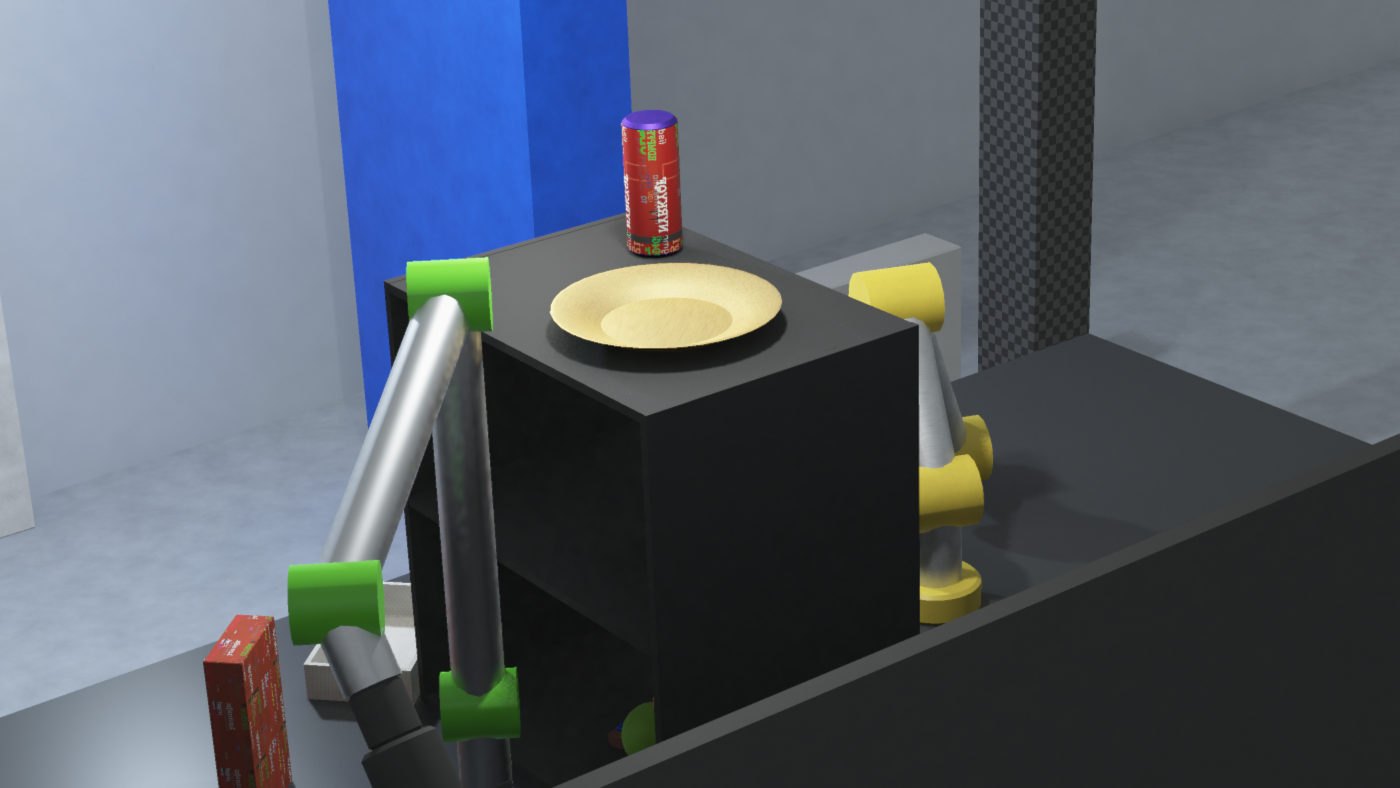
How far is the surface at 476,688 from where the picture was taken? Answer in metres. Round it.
2.3 m
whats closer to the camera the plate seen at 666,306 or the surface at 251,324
the plate seen at 666,306
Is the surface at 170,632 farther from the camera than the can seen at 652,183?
yes
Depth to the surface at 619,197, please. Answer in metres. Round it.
4.3 m
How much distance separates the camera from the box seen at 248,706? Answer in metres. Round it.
2.4 m
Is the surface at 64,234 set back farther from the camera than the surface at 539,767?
yes
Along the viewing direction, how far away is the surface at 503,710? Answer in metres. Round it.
2.3 m
